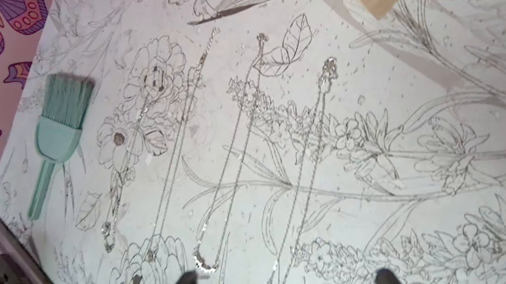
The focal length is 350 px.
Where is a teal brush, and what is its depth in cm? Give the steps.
Pixel: (61, 123)
Endpoints: (38, 218), (72, 75)
Span in the image = sqrt((72 - 38)**2 + (218 - 75)**2) = 147 px
Real span ~ 19.4 cm
Depth = focal length * real span / span in the image = 350 * 19.4 / 147 = 46.2 cm
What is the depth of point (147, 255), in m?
0.351
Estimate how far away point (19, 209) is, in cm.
52.2
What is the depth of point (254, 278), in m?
0.280
